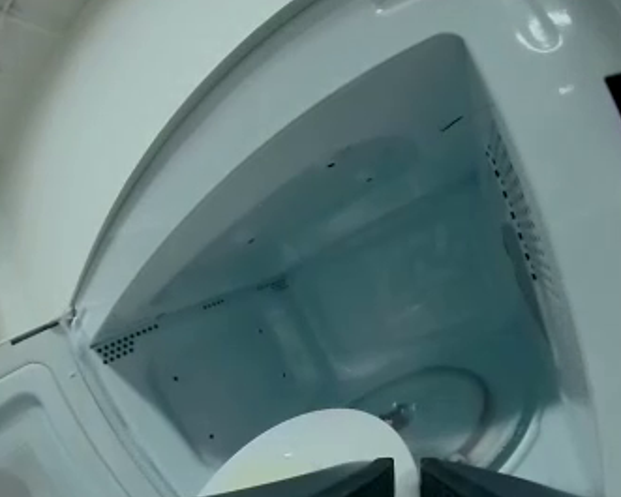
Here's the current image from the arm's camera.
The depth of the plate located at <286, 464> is 0.135 m.
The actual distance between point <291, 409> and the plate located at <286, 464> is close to 0.201 m.
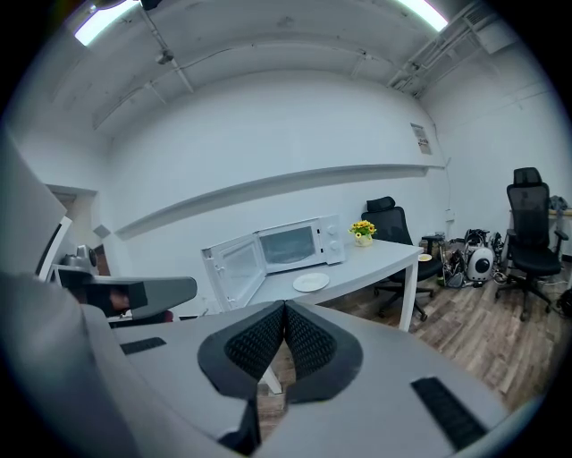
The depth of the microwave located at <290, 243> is 0.946 m.
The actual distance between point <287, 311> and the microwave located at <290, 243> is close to 0.847 m.
